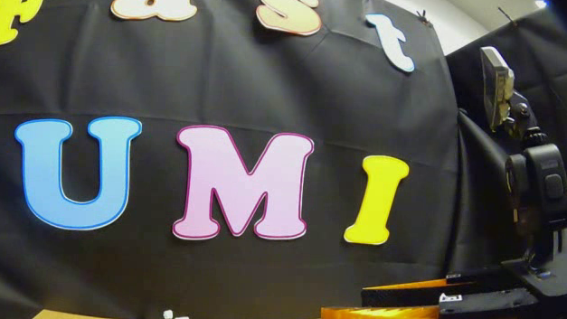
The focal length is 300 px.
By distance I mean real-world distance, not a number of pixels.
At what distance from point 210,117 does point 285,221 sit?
1.187ft

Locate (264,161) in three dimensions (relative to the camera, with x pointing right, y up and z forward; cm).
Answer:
(-4.8, -0.5, 74.0)

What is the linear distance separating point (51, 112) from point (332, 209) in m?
0.808

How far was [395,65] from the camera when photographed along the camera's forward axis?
911 mm

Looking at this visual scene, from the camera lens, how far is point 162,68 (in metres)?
0.658

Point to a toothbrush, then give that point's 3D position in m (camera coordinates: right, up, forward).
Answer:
[168,318], at (-0.214, -0.361, 0.463)

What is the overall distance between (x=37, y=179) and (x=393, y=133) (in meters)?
1.029

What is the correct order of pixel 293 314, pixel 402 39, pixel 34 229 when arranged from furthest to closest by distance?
pixel 402 39 → pixel 293 314 → pixel 34 229

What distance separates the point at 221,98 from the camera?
710mm

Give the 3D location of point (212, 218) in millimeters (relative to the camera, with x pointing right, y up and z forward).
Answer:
(-171, -163, 679)

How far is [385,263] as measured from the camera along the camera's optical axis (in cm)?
89.3

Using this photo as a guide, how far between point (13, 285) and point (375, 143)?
117.8cm

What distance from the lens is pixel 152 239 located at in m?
0.624

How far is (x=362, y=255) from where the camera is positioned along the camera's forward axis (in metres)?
0.859

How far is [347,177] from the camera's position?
83.7 cm

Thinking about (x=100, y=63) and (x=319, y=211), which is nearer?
(x=100, y=63)

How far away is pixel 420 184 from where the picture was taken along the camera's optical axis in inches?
37.10

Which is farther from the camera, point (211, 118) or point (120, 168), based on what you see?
point (211, 118)
